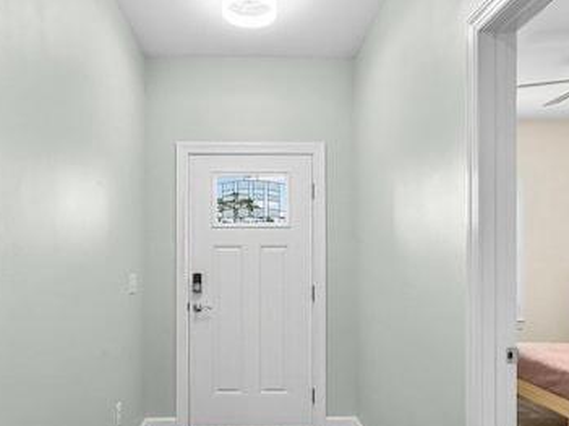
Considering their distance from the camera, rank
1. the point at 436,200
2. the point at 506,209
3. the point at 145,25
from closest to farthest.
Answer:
the point at 506,209, the point at 436,200, the point at 145,25

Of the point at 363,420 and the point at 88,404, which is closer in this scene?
the point at 88,404

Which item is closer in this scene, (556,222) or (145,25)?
(145,25)

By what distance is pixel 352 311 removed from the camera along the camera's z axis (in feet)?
11.5

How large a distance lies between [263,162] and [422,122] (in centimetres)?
146

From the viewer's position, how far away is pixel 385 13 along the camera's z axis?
115 inches

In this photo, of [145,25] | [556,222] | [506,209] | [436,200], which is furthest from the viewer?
[556,222]

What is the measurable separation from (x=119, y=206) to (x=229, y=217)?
37.4 inches

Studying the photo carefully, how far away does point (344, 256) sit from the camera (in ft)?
11.6

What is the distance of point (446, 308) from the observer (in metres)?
1.97

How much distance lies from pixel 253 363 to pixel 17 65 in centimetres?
249

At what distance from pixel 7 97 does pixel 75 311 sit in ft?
2.93

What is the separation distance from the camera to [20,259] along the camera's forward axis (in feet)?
4.95

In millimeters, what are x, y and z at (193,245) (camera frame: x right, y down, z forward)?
(-646, 235, 3462)

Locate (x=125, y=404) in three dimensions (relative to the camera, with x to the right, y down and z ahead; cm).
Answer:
(-94, 113, 277)

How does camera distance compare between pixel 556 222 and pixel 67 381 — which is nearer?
pixel 67 381

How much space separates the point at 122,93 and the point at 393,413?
232cm

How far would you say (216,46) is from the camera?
341 centimetres

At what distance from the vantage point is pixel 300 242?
3537mm

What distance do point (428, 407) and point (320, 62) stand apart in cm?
244

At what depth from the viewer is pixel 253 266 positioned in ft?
11.4

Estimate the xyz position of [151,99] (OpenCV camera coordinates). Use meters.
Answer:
(-0.94, -0.78, 3.51)

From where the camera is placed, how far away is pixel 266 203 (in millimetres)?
3551
